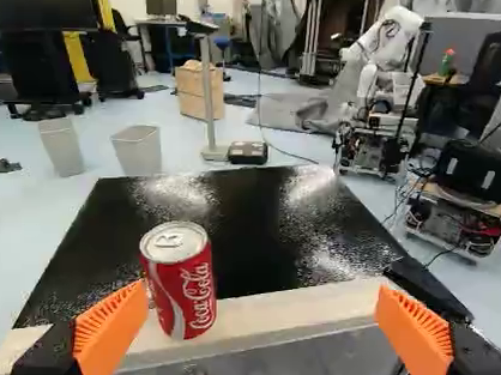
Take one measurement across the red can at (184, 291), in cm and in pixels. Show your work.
Real size ≈ 11.3 cm
Endpoints: (170, 222), (193, 336)
Size in the image = sqrt((193 - 170)^2 + (336 - 222)^2) = 116 px
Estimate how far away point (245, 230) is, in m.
0.431
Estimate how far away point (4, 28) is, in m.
3.053
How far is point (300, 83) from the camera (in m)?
5.646
